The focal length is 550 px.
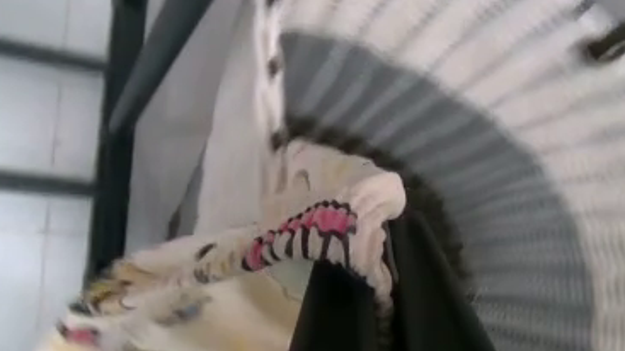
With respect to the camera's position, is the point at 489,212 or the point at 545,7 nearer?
the point at 545,7

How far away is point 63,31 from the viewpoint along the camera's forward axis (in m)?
0.641

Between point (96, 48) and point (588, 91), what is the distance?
0.524 metres

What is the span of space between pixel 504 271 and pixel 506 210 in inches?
3.03

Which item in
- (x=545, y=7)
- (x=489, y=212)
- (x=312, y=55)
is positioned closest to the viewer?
(x=545, y=7)

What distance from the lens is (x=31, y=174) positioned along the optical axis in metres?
0.594

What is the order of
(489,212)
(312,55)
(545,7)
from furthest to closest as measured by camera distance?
(489,212) > (312,55) > (545,7)

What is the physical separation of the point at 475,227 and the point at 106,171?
0.413 metres

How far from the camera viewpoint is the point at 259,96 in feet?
0.795

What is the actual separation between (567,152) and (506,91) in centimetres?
7.9

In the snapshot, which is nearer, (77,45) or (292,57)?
(292,57)

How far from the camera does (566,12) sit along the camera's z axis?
1.144 feet

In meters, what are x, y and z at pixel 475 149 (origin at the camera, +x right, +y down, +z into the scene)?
(0.150, -0.024, 0.509)

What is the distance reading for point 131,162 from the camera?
64.0cm

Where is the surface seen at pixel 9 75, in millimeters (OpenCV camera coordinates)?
(-326, -106, 607)

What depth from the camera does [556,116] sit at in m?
0.428

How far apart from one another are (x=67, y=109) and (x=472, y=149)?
0.442 m

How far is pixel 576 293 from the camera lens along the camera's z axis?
0.510 metres

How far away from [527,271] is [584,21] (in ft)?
0.945

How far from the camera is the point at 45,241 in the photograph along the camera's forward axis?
0.590 meters

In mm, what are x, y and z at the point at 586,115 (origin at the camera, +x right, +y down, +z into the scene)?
(203, -45, 409)

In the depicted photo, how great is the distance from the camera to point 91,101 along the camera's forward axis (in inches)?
25.38

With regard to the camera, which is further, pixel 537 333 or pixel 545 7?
pixel 537 333
